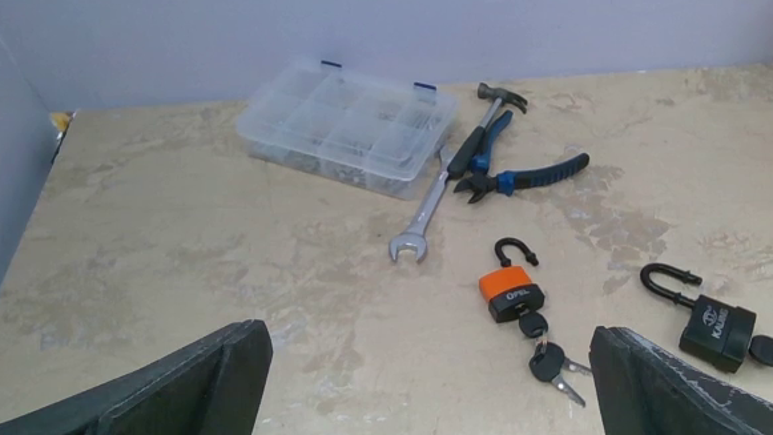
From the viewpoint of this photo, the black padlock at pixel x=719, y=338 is 45.5 cm away.
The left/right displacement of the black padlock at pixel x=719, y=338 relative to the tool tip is 21.6 cm right.
